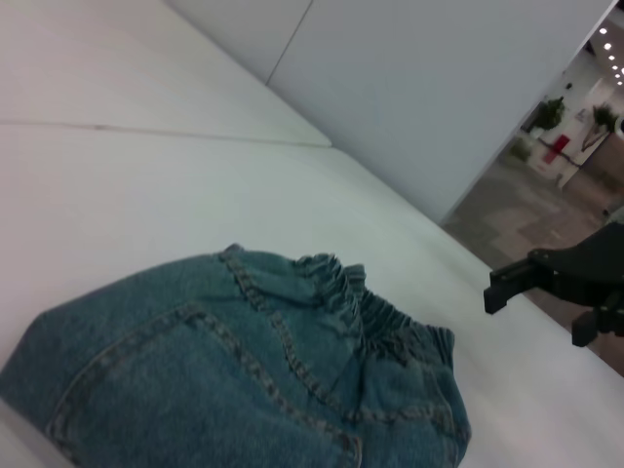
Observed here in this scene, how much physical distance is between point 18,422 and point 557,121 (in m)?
5.544

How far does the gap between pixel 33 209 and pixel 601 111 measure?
5439 mm

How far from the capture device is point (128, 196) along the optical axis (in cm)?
45.8

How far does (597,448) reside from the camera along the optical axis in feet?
1.772

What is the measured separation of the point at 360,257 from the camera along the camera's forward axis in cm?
60.4

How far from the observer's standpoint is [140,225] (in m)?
0.433

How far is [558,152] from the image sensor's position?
17.194 feet

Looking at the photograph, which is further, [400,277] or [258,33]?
[258,33]

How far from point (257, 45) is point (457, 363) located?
681 millimetres

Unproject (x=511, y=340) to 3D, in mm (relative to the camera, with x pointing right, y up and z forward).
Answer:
(221, -112, 643)

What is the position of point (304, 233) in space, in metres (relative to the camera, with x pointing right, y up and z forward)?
(-0.001, 0.004, 0.580)

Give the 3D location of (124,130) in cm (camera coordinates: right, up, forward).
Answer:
(-16.7, 9.9, 55.1)

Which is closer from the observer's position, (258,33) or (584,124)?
(258,33)

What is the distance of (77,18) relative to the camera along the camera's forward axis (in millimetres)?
746

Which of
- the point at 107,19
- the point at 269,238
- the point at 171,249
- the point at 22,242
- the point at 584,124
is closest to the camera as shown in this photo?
the point at 22,242

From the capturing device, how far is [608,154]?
209.80 inches

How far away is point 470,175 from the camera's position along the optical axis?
85.3 cm

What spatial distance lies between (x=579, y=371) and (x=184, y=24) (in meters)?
0.811

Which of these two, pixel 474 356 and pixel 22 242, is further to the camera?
pixel 474 356

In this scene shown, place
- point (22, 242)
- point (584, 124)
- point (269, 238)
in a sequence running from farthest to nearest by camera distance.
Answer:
point (584, 124)
point (269, 238)
point (22, 242)

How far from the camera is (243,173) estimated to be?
622 millimetres

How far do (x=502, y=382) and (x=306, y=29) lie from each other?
64.3cm

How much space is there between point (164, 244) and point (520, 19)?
1.973 ft
